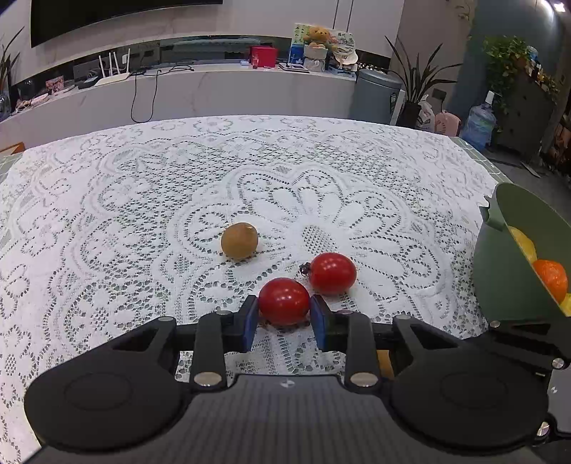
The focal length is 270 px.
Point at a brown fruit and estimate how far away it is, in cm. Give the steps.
Pixel: (239, 246)
Edges: (220, 241), (258, 241)
Span in the image = 258 − 220 = 38 px
True span ≈ 2.8 cm
Distance = focal length × true span / span in the image = 270 × 2.8 / 38 = 19.9 cm
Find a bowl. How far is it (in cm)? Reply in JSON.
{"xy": [500, 282], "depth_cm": 14.6}
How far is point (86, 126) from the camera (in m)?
1.08
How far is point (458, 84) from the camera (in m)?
1.69
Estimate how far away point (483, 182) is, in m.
0.38
